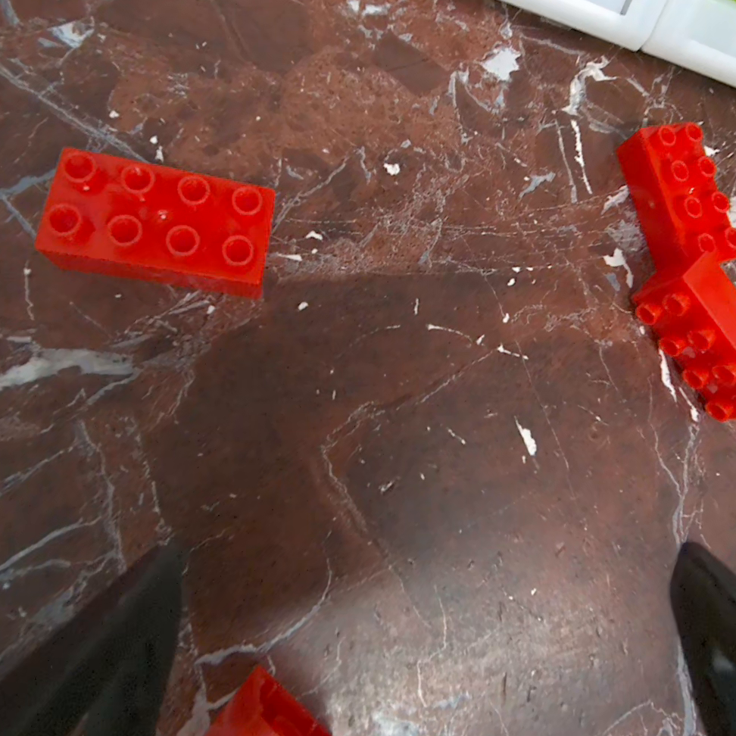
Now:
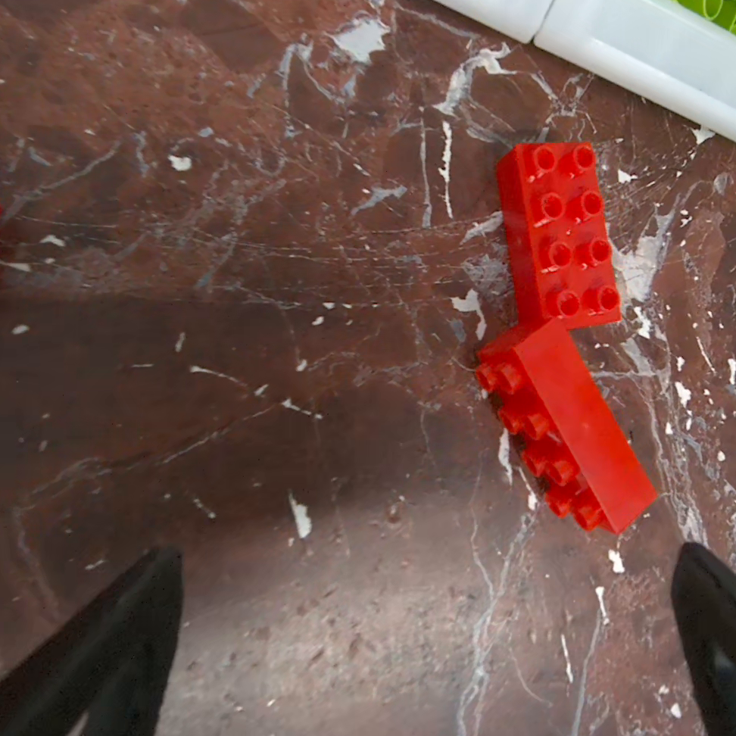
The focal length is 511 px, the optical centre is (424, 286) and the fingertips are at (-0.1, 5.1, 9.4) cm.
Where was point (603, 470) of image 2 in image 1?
out of view
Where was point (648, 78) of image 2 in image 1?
[731, 67]
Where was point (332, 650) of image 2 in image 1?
[570, 546]
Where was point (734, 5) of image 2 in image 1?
out of view
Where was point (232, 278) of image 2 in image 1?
[444, 254]
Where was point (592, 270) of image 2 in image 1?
[718, 217]
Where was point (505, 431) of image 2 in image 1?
[664, 358]
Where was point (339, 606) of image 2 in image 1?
[568, 509]
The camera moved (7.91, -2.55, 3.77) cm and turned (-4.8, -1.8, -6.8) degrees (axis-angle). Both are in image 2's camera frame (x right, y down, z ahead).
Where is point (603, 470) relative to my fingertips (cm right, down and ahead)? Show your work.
Same point in image 1: out of view, so can't triangulate
Depth ≈ 15.9 cm
Right of the camera ≈ 5.6 cm
Down from the camera ≈ 5.4 cm
Offset = (right, down, depth) − fingertips = (5.6, 5.4, 15.9) − (-0.1, 5.1, 9.4) = (5.7, 0.3, 6.5) cm
Between the fingers? no
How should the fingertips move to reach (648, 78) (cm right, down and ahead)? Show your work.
Same point in image 1: (731, 67)
Lens distortion: small
With the camera's turn undone = (731, 67) rotated by (4.8, 1.8, 6.8) degrees = (794, 51)
Parallax in x = 794 − 648 = 146 px
Pixels from centre = 794 − 424 = 370 px
Depth = (focal length × move right − pixels from centre × move ahead) / parallax = (511 × 7.91 − 370 × 3.77) / 146 = (4042.01 − 1394.9) / 146 = 2647.11 / 146 = 18.1 cm
Right of the camera ≈ 8.0 cm
Down from the camera ≈ -7.0 cm
Offset = (right, down, depth) − fingertips = (8.0, -7.0, 18.1) − (-0.1, 5.1, 9.4) = (8.1, -12.1, 8.7) cm
Between the fingers? no
